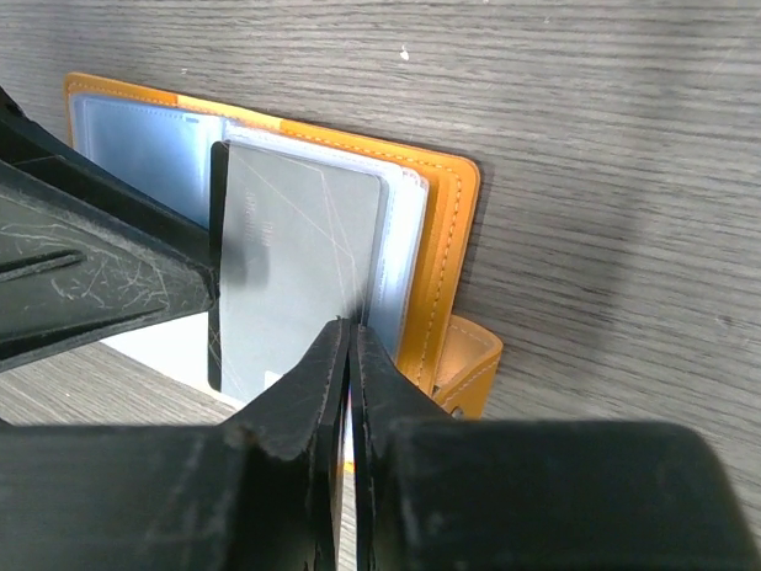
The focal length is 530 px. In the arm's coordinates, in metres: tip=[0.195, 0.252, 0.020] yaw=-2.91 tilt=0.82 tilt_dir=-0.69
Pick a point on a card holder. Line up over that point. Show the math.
Card holder: at (450, 355)
Where the gripper would land: (365, 327)
Error right in the picture ≈ 0.027 m
Error up in the picture ≈ -0.001 m
Picture right, in the arm's axes = (cos(yaw), sin(yaw)) = (cos(-2.91), sin(-2.91)) = (-0.973, -0.230)
Picture up, in the arm's axes = (-sin(yaw), cos(yaw)) = (0.230, -0.973)
Move = error right * picture right + error up * picture up = 0.027 * (-0.973, -0.230) + (-0.001) * (0.230, -0.973) = (-0.027, -0.005) m
Target = tip + move = (0.195, 0.252) + (-0.027, -0.005) = (0.168, 0.247) m
Length of the move = sqrt((-0.027)^2 + (-0.005)^2) = 0.027 m
Lined up before the move (within 0.02 m)? 0.027 >= 0.02, so no
